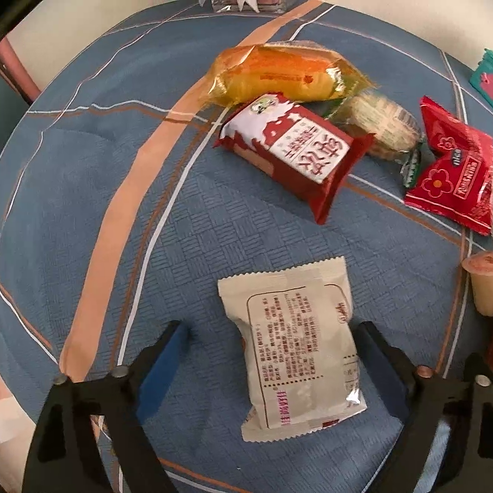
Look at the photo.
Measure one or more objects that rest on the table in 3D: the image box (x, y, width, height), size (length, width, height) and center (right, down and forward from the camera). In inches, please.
- beige snack packet: [218, 257, 148, 184]; [3.2, 2.5, 0.9]; [0.9, 1.9, 3.8] in
- red snack packet: [215, 93, 159, 132]; [2.9, 2.3, 0.9]; [0.9, -2.2, 4.7] in

